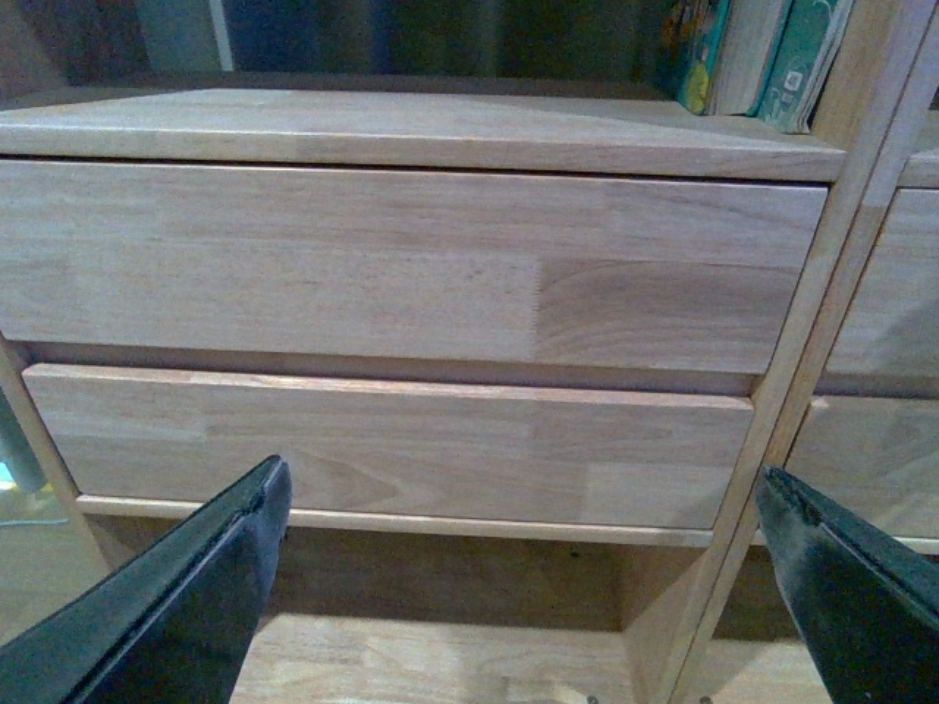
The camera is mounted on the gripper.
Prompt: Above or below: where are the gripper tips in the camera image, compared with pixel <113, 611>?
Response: Above.

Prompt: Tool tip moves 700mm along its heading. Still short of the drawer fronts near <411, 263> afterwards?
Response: No.

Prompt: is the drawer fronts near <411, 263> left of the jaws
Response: Yes.

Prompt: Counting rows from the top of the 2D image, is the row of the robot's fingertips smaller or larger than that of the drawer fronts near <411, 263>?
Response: Larger.

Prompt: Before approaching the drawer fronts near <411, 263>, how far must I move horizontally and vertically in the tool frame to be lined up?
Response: Left by 46mm, then down by 67mm.

